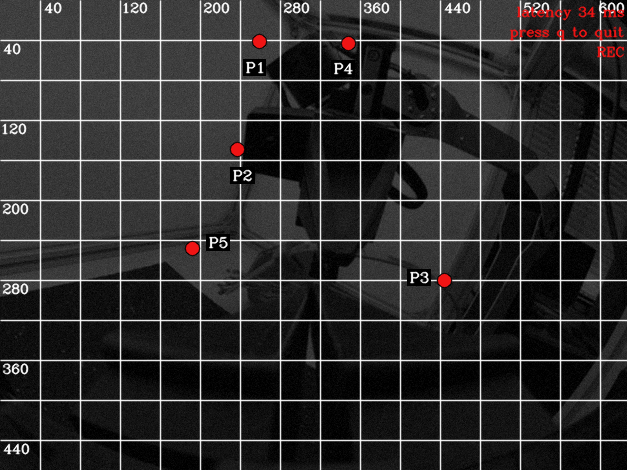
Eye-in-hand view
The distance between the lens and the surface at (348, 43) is 77 cm.
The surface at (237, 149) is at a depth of 89 cm.
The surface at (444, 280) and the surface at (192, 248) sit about 71 cm from each other.
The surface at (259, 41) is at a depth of 73 cm.
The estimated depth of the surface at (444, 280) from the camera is 75 cm.
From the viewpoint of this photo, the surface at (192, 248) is 79 cm away.
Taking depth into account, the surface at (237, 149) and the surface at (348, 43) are 49 cm apart.
